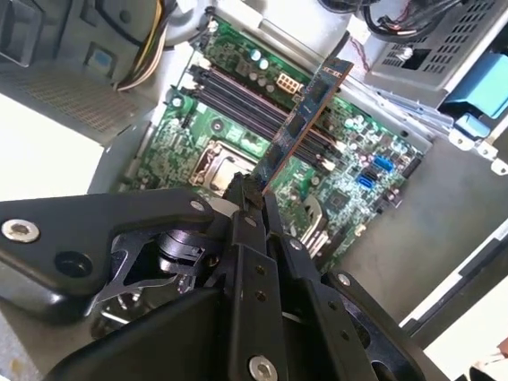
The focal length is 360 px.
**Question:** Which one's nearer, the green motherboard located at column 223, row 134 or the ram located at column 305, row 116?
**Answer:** the ram

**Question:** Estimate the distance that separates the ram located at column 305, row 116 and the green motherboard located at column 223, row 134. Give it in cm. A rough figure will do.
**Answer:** 20 centimetres

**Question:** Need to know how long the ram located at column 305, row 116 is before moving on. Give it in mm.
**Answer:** 62 millimetres

